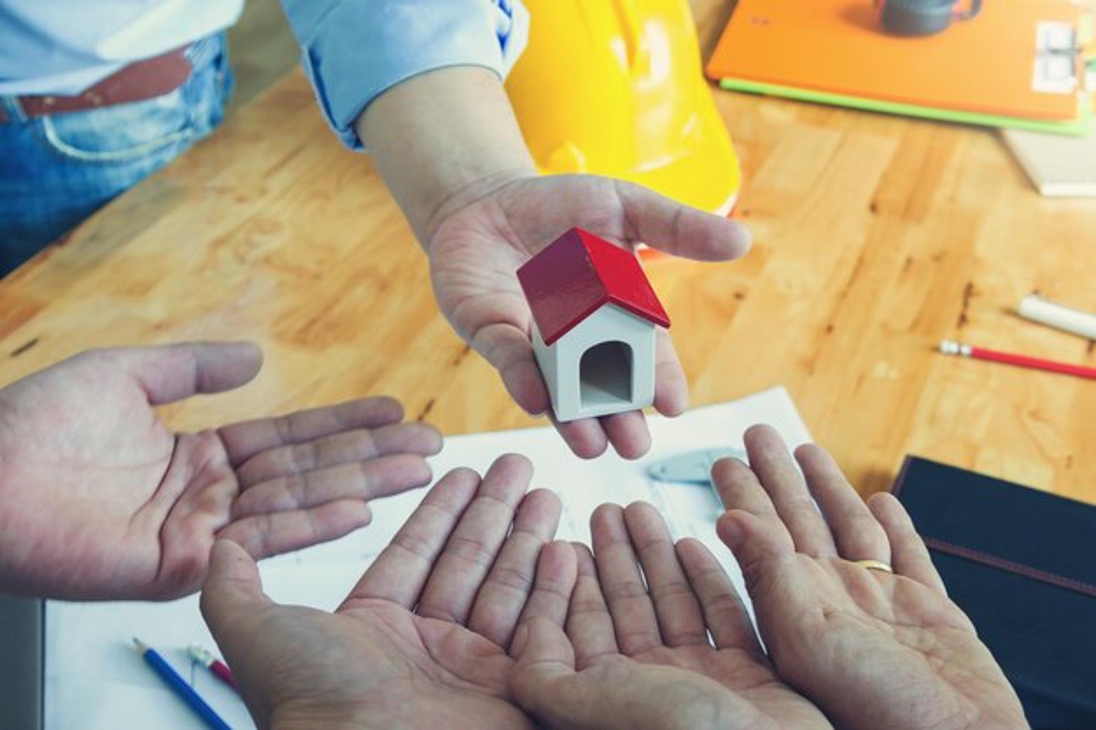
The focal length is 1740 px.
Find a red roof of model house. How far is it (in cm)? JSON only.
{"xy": [585, 284], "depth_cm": 53.1}
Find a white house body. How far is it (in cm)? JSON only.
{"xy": [599, 365], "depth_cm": 58.4}
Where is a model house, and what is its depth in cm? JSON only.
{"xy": [592, 326], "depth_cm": 53.4}
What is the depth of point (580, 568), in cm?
56.0
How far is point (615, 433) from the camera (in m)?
0.561
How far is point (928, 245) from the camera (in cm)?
71.9
